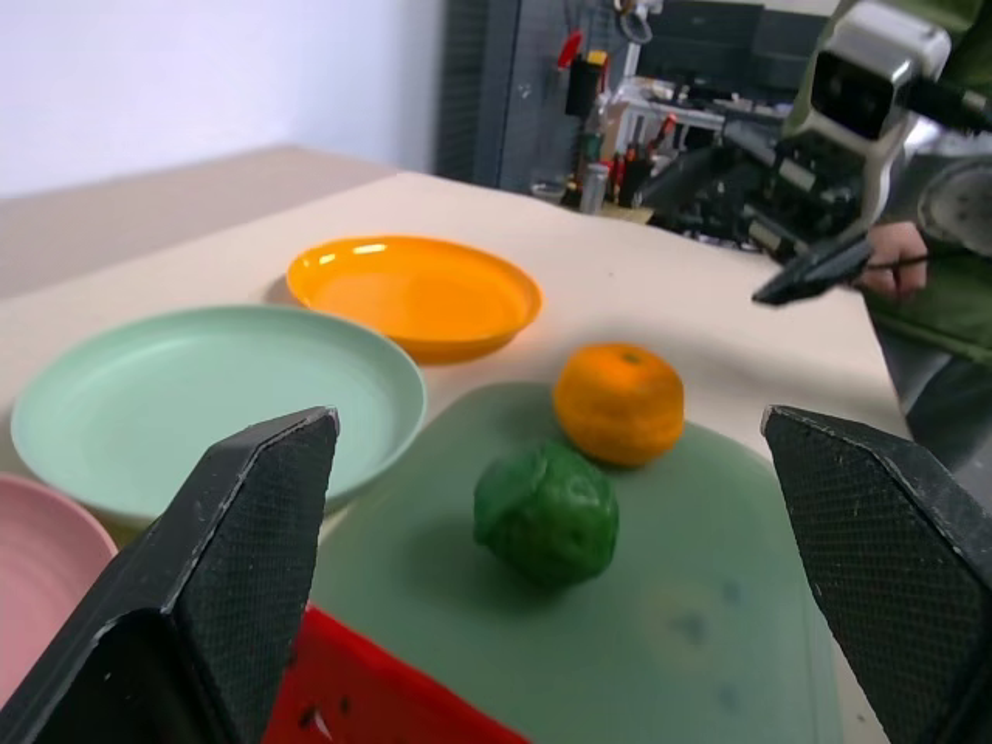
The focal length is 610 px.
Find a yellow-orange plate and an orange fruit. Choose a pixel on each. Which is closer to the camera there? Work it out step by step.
Yellow-orange plate: at (450, 301), depth ~ 49.5 cm
Orange fruit: at (617, 394), depth ~ 30.9 cm
Comparison: 30.9 < 49.5
Answer: orange fruit
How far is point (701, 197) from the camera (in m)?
0.324
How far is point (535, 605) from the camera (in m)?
0.237
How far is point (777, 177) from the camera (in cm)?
30.7
